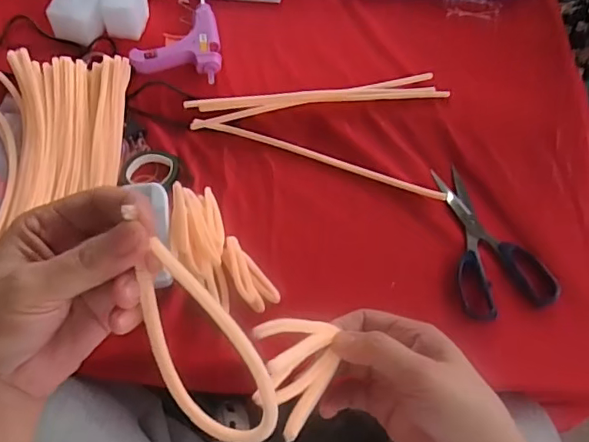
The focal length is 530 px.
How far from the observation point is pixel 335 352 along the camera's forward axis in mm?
336

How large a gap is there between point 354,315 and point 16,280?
215 mm

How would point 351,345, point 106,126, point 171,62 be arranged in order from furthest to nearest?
1. point 171,62
2. point 106,126
3. point 351,345

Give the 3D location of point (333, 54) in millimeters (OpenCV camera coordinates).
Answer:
(48, -210, 681)

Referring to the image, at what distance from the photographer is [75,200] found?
0.261 m

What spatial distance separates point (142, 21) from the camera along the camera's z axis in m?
0.658

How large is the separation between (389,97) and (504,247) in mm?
220

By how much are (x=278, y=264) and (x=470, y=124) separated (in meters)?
0.292

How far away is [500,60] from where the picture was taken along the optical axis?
2.274 feet

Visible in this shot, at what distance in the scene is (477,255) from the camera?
0.570 metres

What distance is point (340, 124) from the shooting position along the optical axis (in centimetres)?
63.2

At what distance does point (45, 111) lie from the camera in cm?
56.3

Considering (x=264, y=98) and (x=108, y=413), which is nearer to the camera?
(x=108, y=413)

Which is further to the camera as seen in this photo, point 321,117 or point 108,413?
point 321,117

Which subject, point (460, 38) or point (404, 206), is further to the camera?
point (460, 38)

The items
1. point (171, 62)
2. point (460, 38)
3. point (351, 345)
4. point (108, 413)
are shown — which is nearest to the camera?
point (351, 345)

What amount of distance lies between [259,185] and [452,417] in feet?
1.170

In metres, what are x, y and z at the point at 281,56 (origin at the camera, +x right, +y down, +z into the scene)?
(-0.017, -0.207, 0.673)

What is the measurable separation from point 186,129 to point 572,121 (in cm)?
46.1

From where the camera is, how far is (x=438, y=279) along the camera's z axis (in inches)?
21.84

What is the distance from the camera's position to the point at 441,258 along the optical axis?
566 millimetres

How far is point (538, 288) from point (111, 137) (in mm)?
472

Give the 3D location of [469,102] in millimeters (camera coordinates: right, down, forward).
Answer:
(210, -143, 659)
